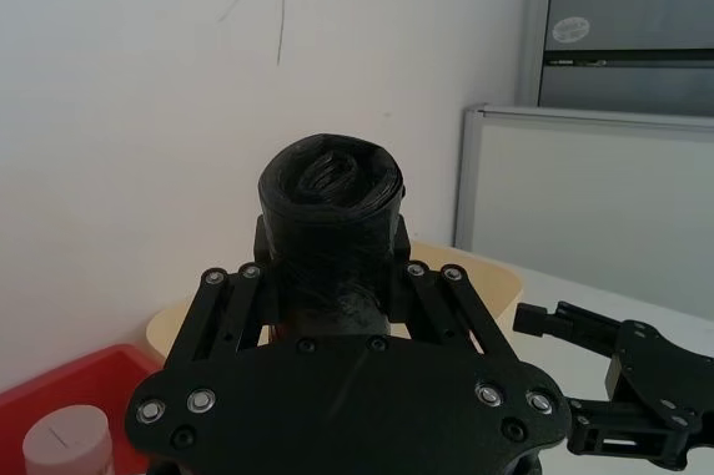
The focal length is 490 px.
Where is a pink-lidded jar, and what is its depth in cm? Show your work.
Pixel: (69, 444)
Edge pixels: (23, 446), (111, 446)
Size in pixels = 111 - 23 = 88 px
Physical size ≈ 5.2 cm
Depth = focal length · physical size / size in pixels = 490 · 5.2 / 88 = 29.0 cm
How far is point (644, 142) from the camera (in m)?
0.844
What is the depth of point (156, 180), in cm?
45.6
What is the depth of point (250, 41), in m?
0.516
